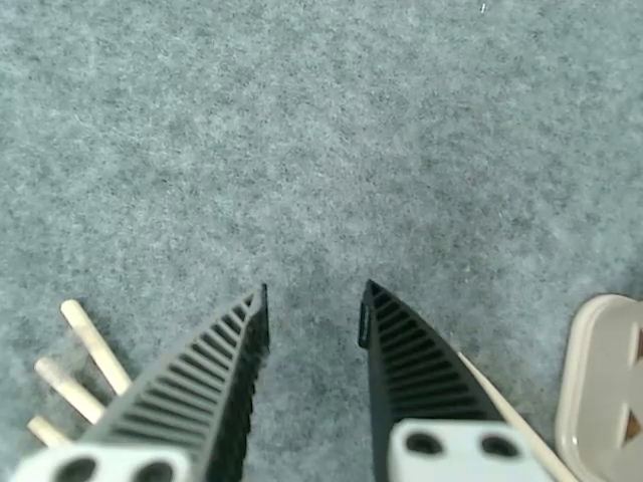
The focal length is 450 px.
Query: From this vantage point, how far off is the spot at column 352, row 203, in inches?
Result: 7 inches, roughly.
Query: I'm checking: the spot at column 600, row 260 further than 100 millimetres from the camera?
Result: yep
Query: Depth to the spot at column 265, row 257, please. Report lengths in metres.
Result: Roughly 0.16 metres.
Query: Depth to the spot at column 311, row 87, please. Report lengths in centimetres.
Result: 18 centimetres, roughly.
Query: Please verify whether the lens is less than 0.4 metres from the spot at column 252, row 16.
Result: yep
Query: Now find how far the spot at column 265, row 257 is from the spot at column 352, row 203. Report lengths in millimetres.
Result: ~39 millimetres
